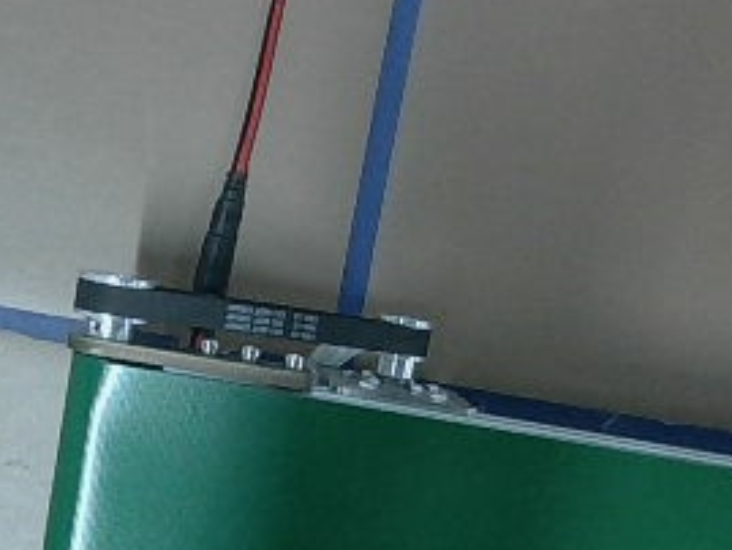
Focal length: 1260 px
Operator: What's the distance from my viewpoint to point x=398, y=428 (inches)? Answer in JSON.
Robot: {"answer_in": 16.3}
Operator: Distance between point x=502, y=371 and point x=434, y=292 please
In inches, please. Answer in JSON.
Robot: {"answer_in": 1.6}
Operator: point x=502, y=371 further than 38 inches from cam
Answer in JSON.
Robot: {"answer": false}
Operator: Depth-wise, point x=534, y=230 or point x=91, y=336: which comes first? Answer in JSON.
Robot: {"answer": "point x=91, y=336"}
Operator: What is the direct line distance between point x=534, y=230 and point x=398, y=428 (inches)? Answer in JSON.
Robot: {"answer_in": 4.5}
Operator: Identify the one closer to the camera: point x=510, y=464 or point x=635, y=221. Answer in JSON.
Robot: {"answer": "point x=510, y=464"}
